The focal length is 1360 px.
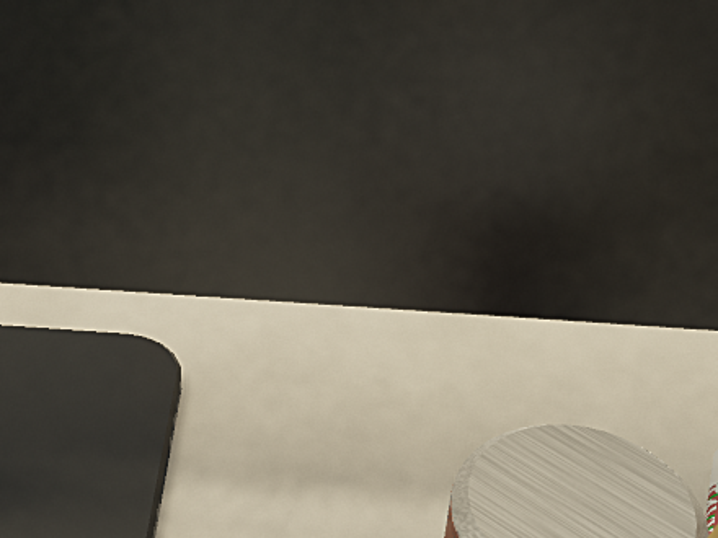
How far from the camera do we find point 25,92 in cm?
39.7

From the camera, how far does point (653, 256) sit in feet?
1.412

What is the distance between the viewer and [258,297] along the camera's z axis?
44.3cm

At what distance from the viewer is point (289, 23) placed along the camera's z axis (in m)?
0.382

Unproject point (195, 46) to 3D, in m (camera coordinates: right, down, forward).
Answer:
(-0.047, -0.064, 0.387)

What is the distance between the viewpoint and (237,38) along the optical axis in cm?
38.5

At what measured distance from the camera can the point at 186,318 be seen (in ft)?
1.952

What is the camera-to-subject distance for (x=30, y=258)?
43.5cm

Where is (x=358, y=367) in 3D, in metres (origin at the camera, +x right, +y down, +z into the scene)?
(-0.001, 0.042, 0.578)

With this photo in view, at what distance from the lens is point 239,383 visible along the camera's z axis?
0.564 metres

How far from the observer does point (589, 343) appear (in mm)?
601
